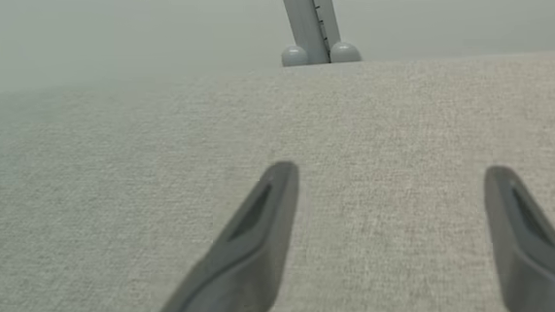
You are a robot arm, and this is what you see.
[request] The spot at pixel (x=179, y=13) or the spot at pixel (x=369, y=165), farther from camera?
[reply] the spot at pixel (x=179, y=13)
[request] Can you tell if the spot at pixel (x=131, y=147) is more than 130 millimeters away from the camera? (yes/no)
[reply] yes
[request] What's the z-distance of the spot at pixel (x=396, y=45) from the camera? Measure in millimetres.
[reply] 610 millimeters
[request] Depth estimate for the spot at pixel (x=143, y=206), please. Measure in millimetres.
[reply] 238 millimeters
